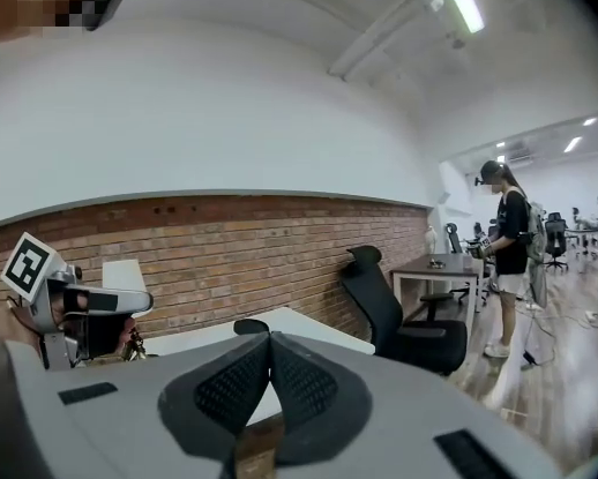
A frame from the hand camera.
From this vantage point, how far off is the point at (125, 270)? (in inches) About 14.9 in
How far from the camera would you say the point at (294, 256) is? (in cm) About 112.1 cm
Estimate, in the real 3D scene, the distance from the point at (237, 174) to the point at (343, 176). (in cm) About 79.4 cm
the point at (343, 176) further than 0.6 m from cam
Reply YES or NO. YES
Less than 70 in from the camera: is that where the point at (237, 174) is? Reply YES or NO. YES
